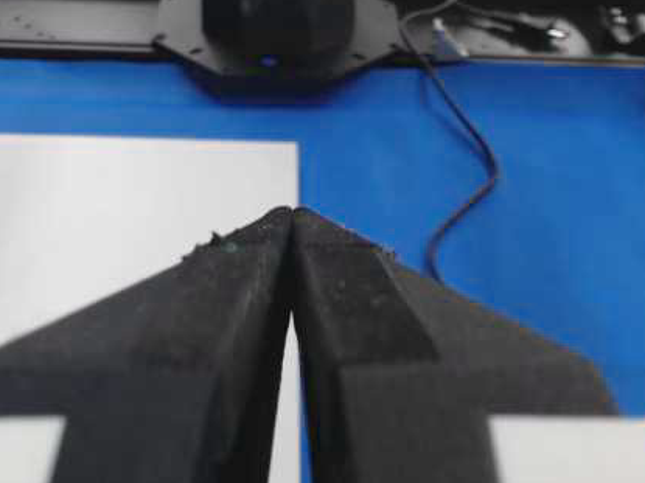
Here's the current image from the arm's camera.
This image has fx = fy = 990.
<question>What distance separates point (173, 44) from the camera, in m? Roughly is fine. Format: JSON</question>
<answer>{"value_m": 0.61}</answer>
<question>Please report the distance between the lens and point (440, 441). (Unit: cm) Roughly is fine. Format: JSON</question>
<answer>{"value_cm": 7}</answer>
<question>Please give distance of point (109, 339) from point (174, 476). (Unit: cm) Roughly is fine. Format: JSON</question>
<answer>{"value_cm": 2}</answer>
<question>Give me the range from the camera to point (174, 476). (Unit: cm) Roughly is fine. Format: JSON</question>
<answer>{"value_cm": 7}</answer>
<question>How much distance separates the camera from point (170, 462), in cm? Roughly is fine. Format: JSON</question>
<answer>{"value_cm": 7}</answer>
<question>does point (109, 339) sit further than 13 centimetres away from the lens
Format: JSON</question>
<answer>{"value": false}</answer>
